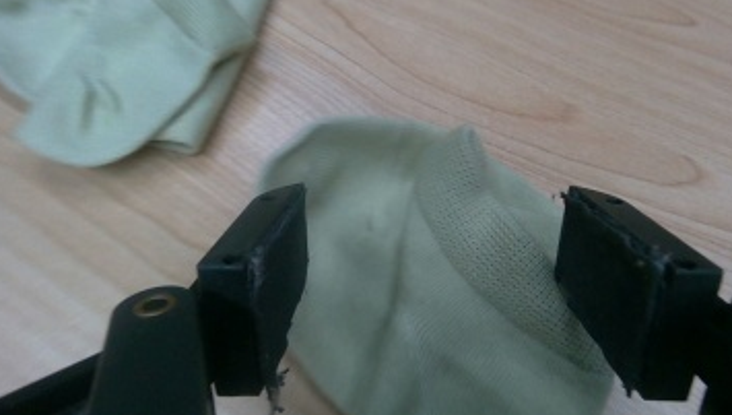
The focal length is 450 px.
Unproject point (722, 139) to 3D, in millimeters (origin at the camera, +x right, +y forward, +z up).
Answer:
(114, 136, 22)

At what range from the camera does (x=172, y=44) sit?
138mm

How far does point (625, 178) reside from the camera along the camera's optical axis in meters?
0.13

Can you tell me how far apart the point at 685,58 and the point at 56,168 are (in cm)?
21.2

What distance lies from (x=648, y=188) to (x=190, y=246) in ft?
0.44

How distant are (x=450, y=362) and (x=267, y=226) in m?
0.05

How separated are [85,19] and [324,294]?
0.13 metres

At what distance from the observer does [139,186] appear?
0.451 ft

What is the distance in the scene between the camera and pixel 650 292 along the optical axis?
0.07 metres

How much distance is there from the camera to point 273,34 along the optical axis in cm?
16.1

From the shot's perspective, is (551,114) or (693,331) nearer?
(693,331)

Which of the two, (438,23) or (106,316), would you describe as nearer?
(106,316)

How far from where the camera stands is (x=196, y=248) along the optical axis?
12.9 cm

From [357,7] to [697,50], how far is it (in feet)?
0.41

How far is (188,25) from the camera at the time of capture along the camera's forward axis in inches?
5.42

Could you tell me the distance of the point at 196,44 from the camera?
0.445 ft

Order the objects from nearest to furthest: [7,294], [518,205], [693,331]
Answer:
[693,331], [518,205], [7,294]

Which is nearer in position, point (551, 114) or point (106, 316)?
point (106, 316)

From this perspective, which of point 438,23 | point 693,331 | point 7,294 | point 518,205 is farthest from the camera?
point 438,23

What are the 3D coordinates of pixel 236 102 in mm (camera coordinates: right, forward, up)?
(-43, 149, 35)

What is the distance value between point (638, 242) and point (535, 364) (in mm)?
33

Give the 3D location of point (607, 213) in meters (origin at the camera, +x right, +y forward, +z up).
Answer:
(0.043, 0.078, -0.001)

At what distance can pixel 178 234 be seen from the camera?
13.1cm
